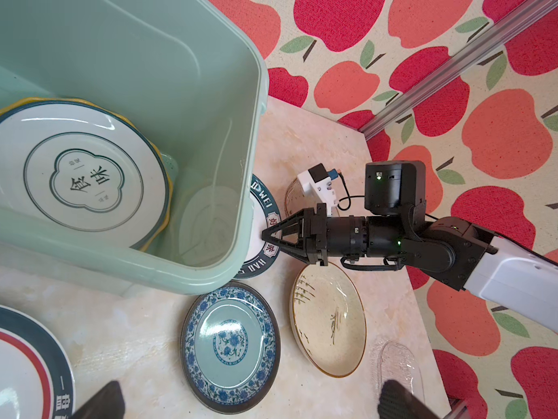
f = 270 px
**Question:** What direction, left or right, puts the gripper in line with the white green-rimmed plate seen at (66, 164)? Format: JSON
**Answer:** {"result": "left"}

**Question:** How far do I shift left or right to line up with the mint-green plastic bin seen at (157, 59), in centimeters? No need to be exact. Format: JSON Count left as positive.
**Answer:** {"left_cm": 10}

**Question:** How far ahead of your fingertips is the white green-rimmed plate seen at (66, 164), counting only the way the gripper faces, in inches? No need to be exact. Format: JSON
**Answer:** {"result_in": 10}

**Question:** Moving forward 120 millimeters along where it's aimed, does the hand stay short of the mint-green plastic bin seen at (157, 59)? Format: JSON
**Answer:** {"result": true}

